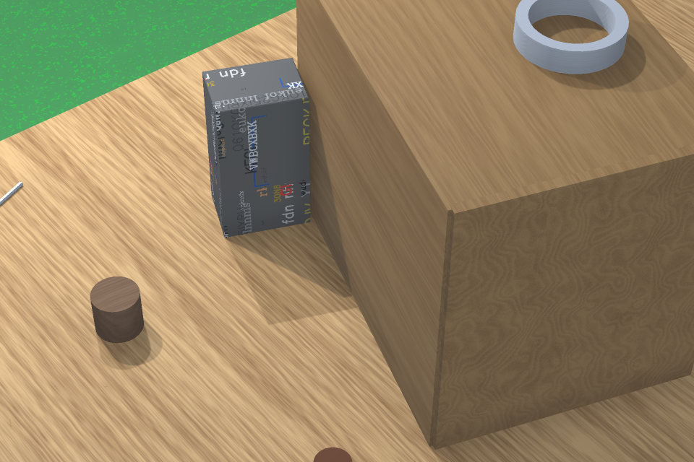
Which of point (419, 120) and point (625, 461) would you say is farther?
point (625, 461)

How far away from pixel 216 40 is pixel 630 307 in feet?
6.937

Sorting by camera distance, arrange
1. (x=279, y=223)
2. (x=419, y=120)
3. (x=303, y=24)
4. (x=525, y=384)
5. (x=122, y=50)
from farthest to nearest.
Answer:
1. (x=122, y=50)
2. (x=279, y=223)
3. (x=303, y=24)
4. (x=525, y=384)
5. (x=419, y=120)

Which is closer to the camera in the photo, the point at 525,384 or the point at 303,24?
the point at 525,384

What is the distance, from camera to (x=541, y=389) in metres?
1.295

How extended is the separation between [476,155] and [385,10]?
211 millimetres

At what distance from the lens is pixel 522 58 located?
1.239m

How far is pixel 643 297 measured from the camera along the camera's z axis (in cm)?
125.5

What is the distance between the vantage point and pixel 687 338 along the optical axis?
1.324 m

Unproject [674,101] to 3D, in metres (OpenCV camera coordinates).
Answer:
(0.274, -0.109, 1.198)

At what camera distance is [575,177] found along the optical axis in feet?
3.699

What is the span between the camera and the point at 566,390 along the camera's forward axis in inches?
51.58

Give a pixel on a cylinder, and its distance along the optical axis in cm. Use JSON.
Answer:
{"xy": [117, 309], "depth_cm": 136.2}

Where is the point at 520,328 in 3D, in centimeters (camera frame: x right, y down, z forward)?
(14.8, 8.4, 122.4)

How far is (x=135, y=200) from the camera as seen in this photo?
1538mm

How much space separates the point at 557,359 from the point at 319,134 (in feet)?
1.088

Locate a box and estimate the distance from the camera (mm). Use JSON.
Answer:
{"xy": [258, 146], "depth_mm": 1423}

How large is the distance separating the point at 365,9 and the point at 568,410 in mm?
415

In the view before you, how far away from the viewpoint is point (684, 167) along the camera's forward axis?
115.7cm
